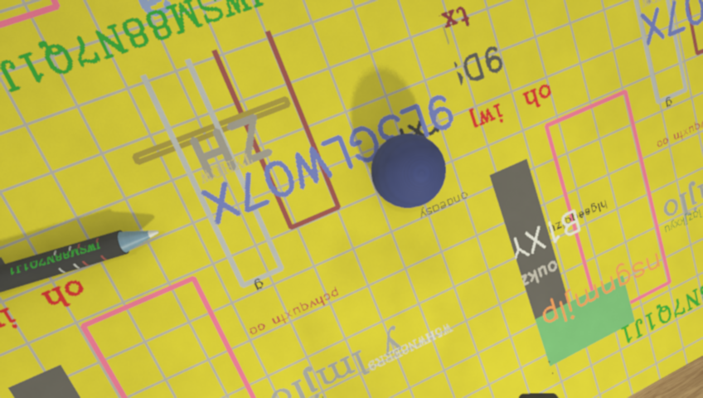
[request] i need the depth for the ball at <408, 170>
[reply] 0.213 m.
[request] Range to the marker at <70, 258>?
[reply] 0.211 m.
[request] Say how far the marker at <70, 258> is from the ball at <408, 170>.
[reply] 0.182 m.
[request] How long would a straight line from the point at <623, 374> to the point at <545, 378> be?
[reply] 0.069 m.
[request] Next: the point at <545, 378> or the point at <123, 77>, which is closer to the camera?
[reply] The point at <123, 77>.
